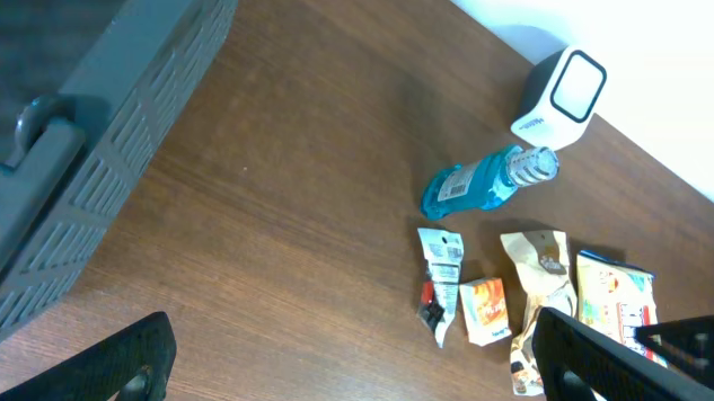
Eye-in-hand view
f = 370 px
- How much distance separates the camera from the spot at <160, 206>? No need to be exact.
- 36 centimetres
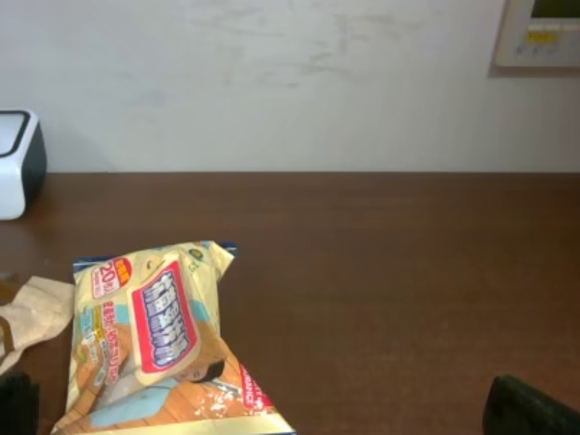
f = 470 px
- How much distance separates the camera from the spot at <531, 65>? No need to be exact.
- 62 centimetres
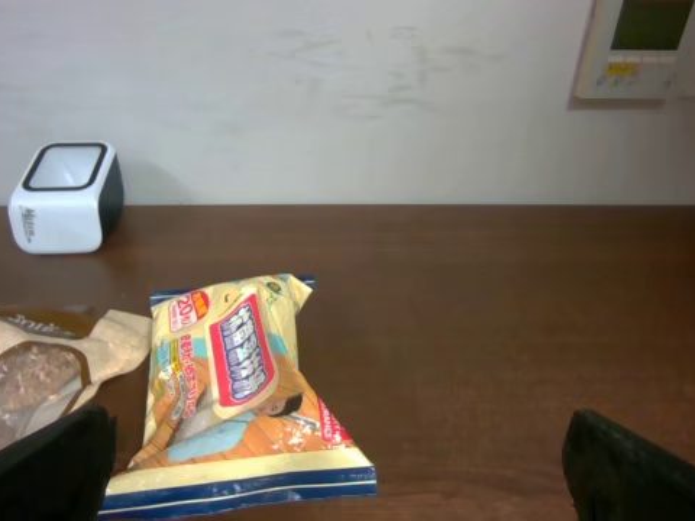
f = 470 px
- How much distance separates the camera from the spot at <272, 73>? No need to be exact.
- 56 centimetres
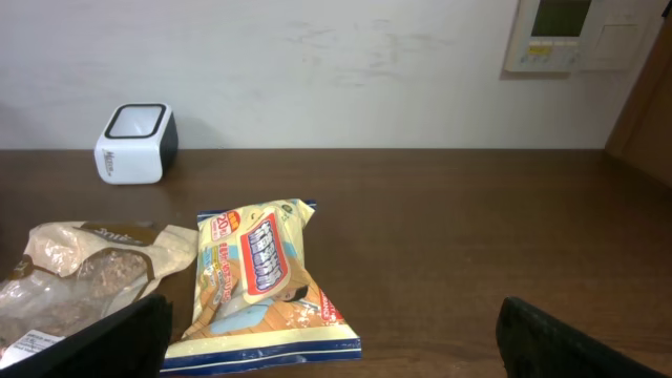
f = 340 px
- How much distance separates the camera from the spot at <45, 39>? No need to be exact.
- 53 centimetres
